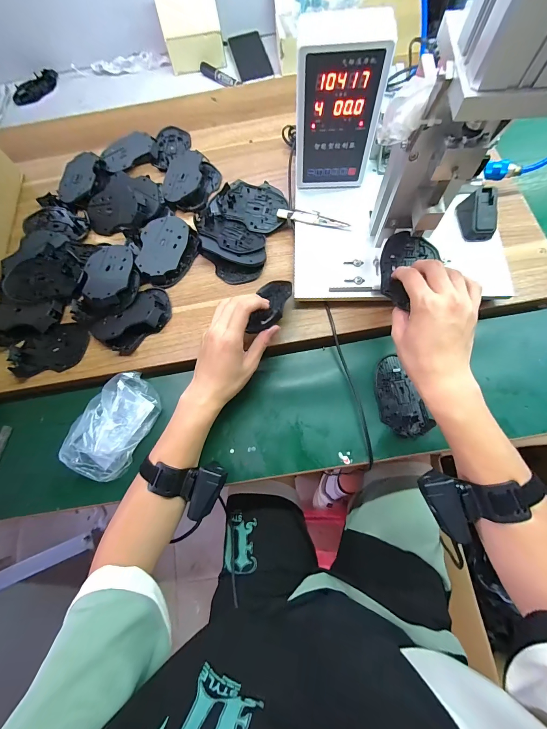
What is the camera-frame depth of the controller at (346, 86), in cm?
40.7
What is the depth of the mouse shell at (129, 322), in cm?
43.9
